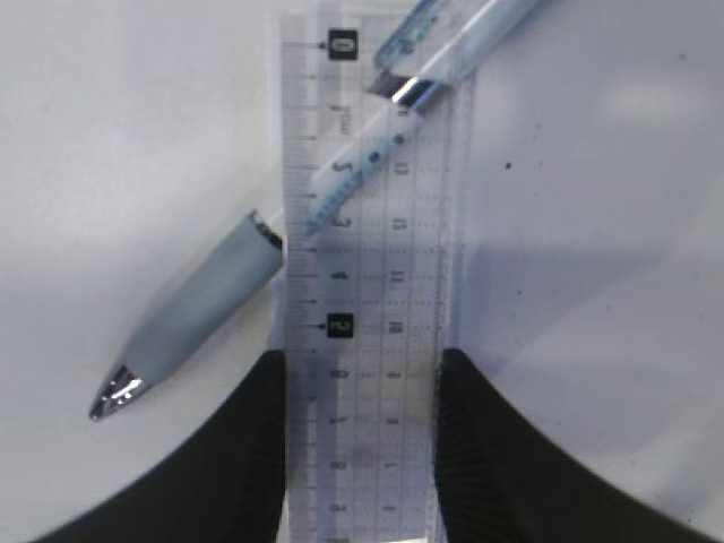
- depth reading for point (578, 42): 11 centimeters.
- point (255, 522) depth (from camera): 8 centimeters.
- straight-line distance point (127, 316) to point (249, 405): 4 centimeters.
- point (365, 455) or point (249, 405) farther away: Point (365, 455).
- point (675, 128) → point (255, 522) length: 10 centimeters.
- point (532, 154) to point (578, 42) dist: 2 centimeters.
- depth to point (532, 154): 11 centimeters.
